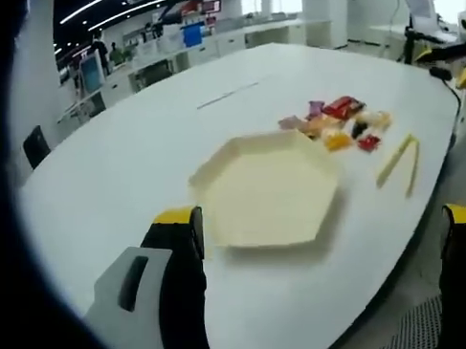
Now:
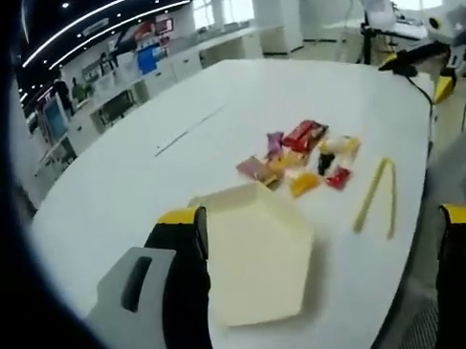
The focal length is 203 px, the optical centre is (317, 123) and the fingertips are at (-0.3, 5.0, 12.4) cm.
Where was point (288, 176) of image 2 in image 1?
[325, 133]
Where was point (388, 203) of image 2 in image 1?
[409, 169]
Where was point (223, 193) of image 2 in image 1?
[262, 137]
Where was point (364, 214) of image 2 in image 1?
[386, 174]
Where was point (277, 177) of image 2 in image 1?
[313, 134]
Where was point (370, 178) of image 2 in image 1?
[396, 147]
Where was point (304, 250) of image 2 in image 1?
[328, 193]
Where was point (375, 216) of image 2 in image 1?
[396, 178]
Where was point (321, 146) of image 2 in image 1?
[357, 117]
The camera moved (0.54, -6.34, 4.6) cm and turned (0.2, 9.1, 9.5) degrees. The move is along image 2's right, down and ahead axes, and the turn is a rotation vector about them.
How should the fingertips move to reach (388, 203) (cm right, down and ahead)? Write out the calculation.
In image 1: (409, 169)
Lens distortion: too large to triangulate
Depth ~ 26.9 cm
Right of the camera ~ 10.3 cm
Down from the camera ~ 11.8 cm
Offset = (right, down, depth) - fingertips = (10.3, 11.8, 26.9) - (-0.3, 5.0, 12.4) = (10.6, 6.8, 14.5) cm
Between the fingers? no
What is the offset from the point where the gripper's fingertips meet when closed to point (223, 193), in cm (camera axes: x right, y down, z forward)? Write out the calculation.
In image 1: (262, 137)
Lens distortion: too large to triangulate
Depth ~ 26.9 cm
Right of the camera ~ -14.3 cm
Down from the camera ~ 10.7 cm
Offset = (right, down, depth) - fingertips = (-14.3, 10.7, 26.9) - (-0.3, 5.0, 12.4) = (-14.0, 5.7, 14.5) cm
Between the fingers? no
